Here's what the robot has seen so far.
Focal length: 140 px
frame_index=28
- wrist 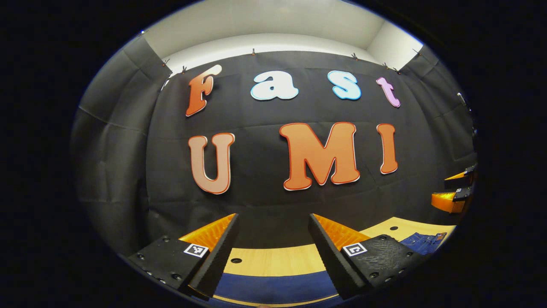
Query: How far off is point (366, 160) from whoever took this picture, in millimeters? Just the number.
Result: 505
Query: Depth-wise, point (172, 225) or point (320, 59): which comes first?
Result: point (172, 225)
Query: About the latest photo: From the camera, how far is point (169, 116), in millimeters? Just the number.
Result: 493
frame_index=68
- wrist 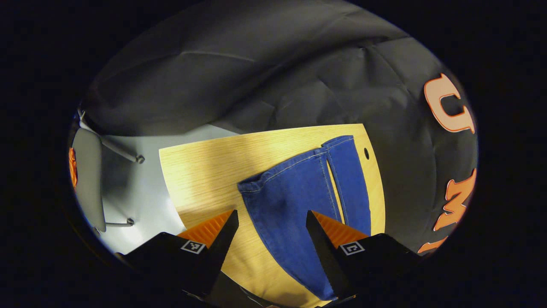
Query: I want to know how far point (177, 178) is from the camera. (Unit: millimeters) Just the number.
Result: 118
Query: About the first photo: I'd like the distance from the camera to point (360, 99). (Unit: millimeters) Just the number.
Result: 531
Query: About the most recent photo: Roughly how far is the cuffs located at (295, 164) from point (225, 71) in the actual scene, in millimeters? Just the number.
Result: 430
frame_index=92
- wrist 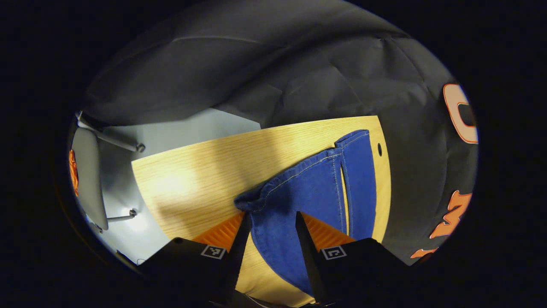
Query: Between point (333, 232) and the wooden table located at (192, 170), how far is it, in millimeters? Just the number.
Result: 135
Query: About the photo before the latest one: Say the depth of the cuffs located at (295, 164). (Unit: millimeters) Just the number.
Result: 210
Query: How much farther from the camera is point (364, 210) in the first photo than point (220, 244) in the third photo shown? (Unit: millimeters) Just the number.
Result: 435
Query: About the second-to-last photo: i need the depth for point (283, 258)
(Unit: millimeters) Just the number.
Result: 152
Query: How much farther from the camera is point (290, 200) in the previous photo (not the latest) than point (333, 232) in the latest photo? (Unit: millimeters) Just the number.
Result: 100
